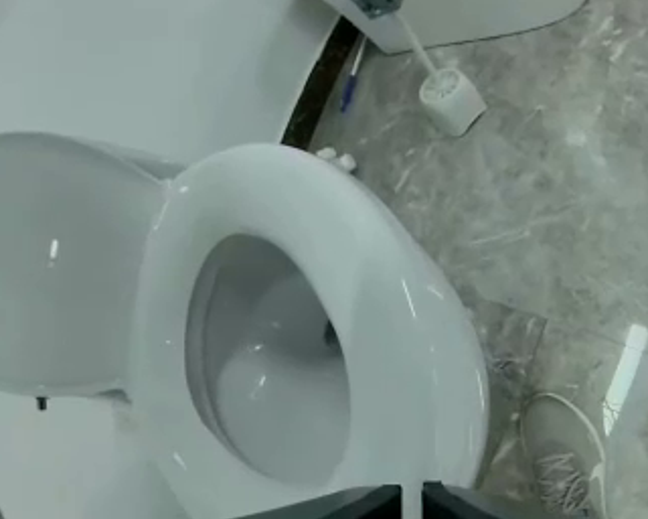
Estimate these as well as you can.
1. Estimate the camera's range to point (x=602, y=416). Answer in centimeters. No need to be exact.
About 27 cm from the camera.
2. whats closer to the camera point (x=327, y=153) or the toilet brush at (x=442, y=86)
That's the toilet brush at (x=442, y=86).
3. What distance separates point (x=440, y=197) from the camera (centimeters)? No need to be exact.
Depth: 58 cm.
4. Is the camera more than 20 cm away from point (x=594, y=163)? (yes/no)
Yes
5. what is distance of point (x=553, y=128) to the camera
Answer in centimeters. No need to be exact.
It's 45 cm away.
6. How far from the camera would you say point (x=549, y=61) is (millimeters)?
It's about 485 mm away.
